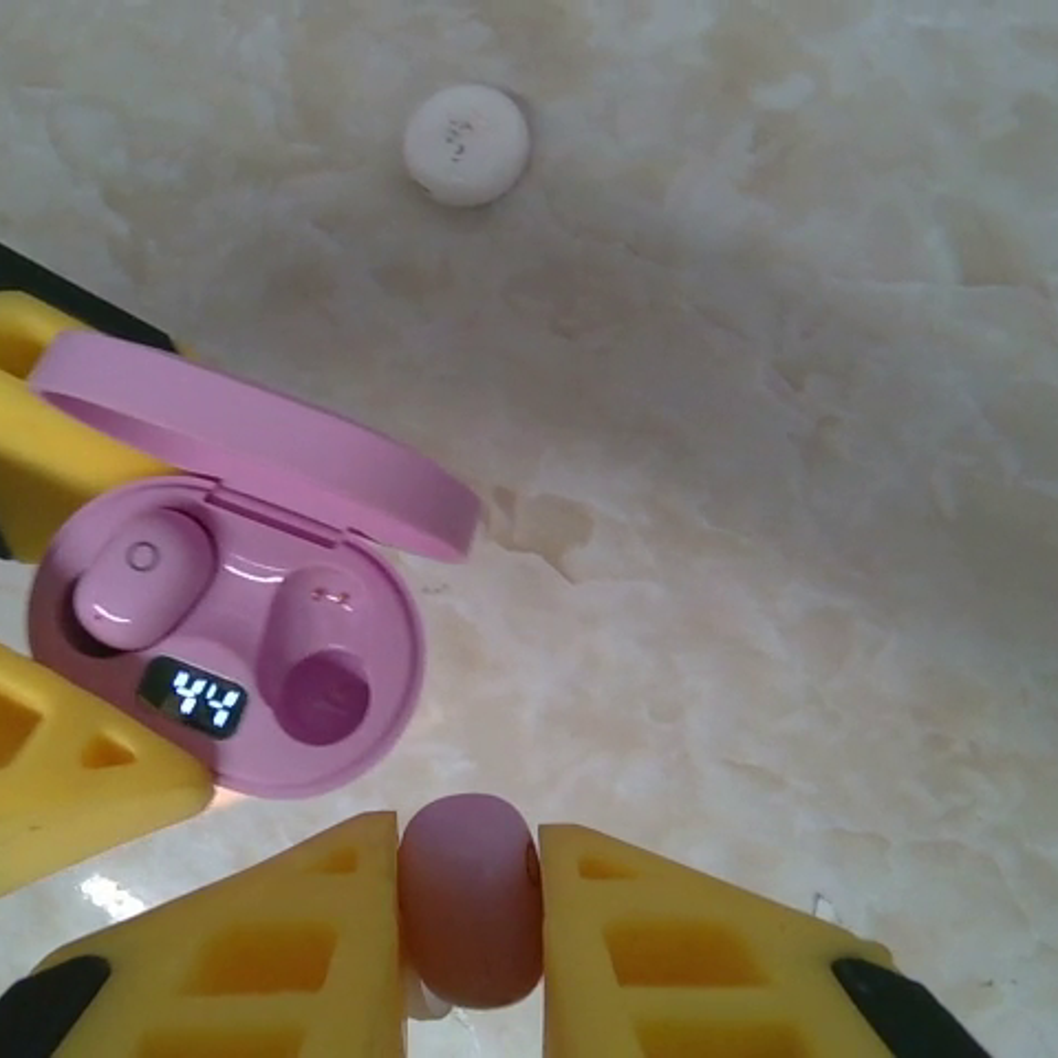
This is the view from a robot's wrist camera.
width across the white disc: 2.0 inches
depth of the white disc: 13.1 inches
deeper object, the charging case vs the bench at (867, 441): the bench
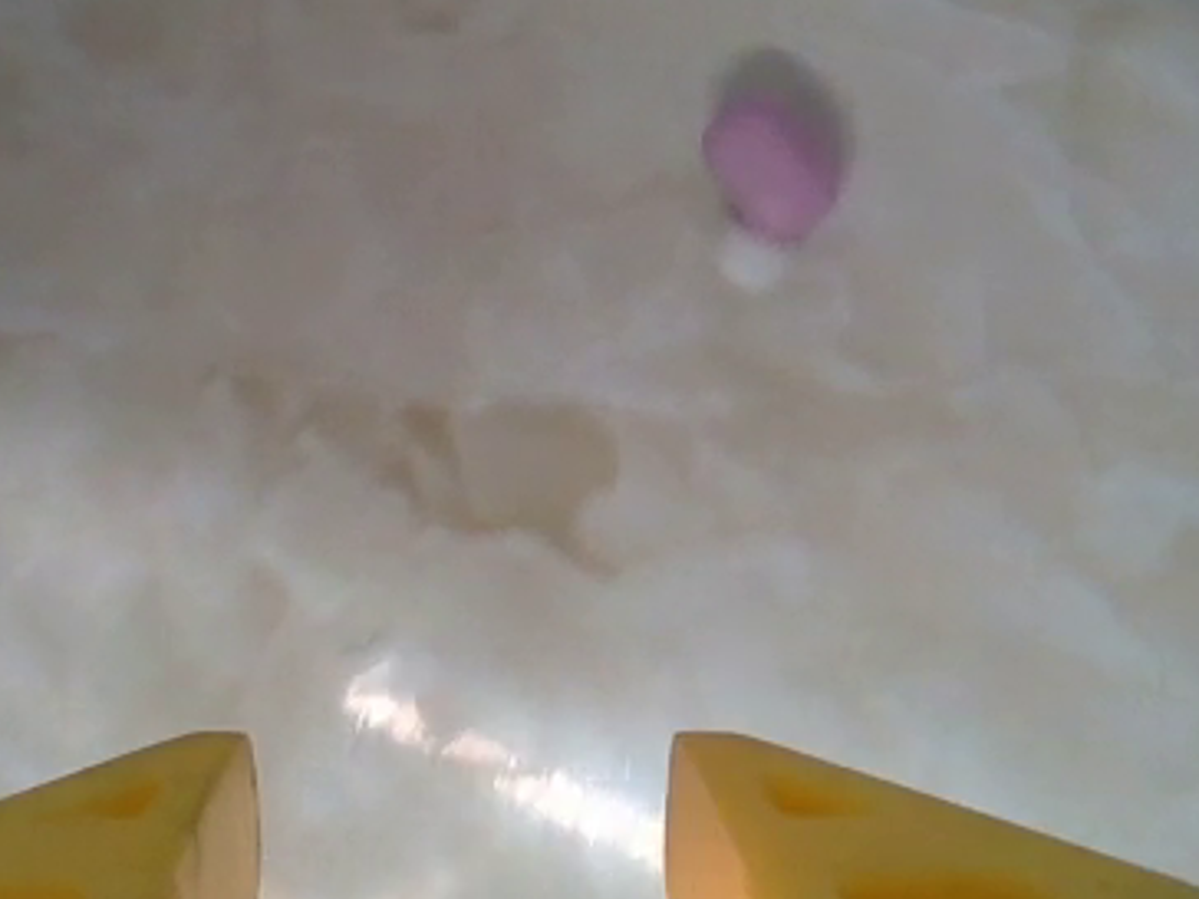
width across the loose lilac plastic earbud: 0.7 inches
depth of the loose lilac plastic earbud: 7.2 inches
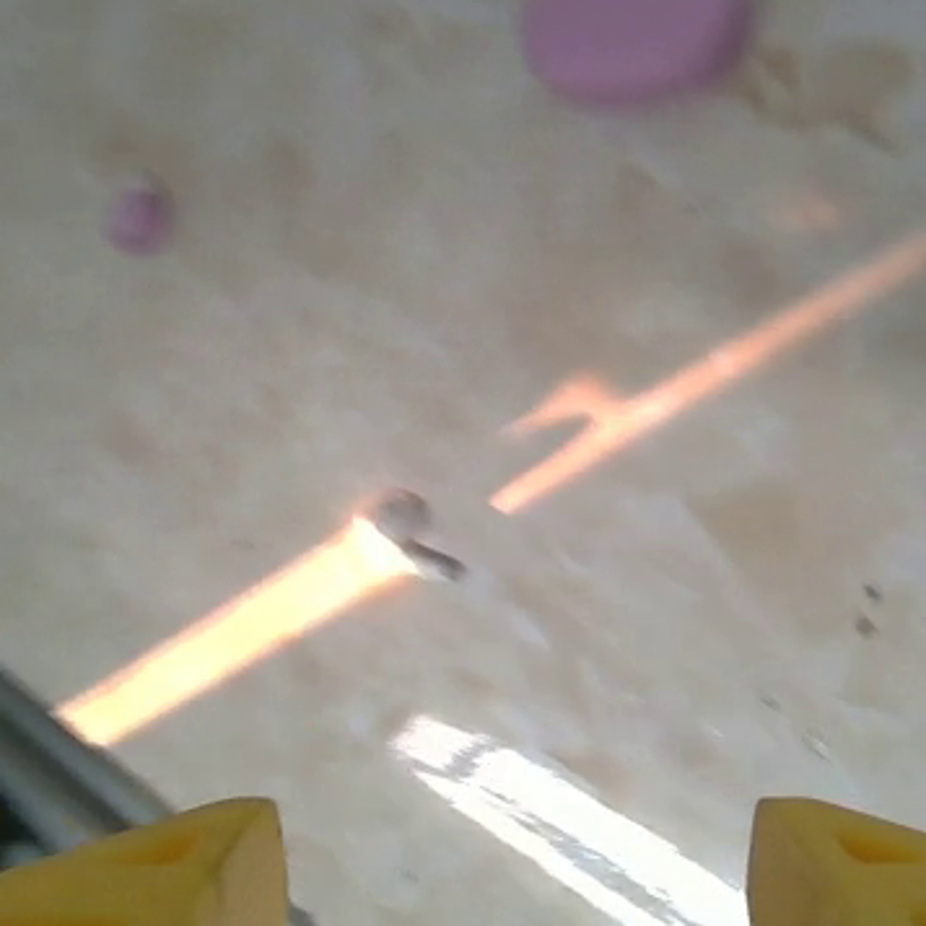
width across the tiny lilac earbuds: 0.9 inches
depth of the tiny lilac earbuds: 14.0 inches
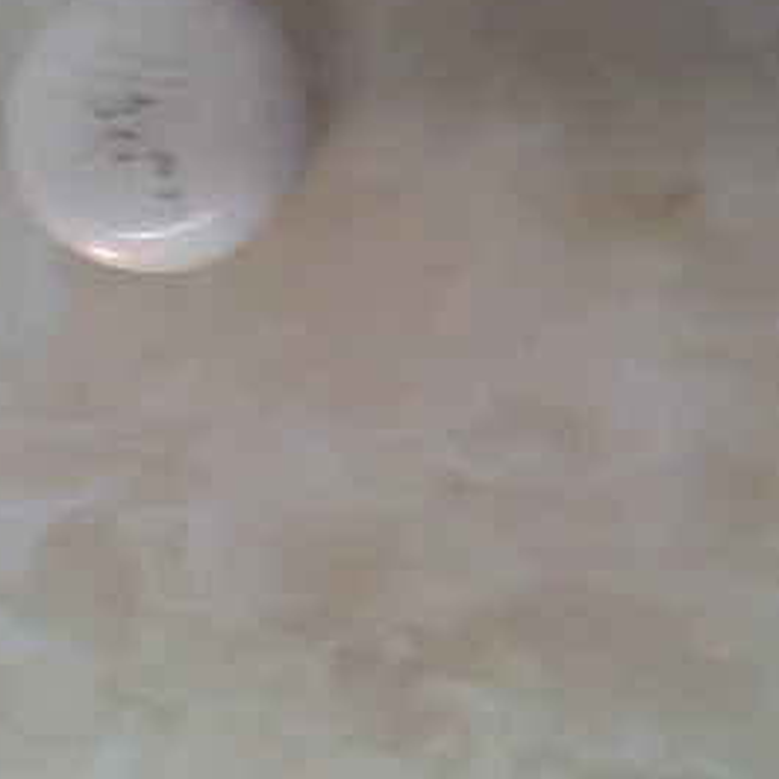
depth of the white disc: 7.2 inches
